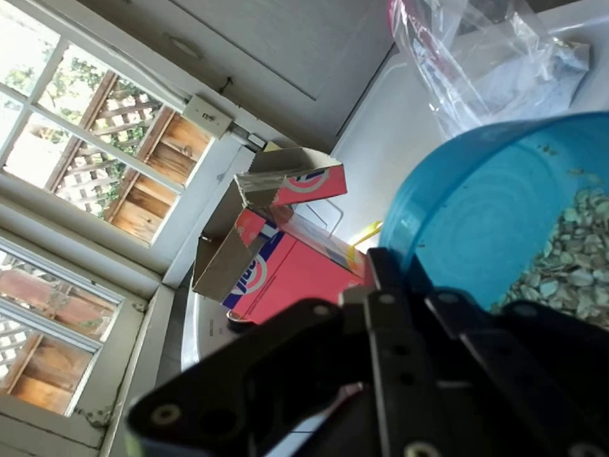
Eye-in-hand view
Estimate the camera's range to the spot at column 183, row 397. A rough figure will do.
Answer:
About 0.09 metres from the camera.
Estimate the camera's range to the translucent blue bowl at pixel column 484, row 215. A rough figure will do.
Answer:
About 0.19 metres from the camera.
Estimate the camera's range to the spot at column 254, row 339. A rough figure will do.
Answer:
About 0.11 metres from the camera.
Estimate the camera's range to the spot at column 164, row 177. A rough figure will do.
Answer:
About 1.19 metres from the camera.
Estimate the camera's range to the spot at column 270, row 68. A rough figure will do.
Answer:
About 1.19 metres from the camera.
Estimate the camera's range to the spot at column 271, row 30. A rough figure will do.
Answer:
About 1.16 metres from the camera.
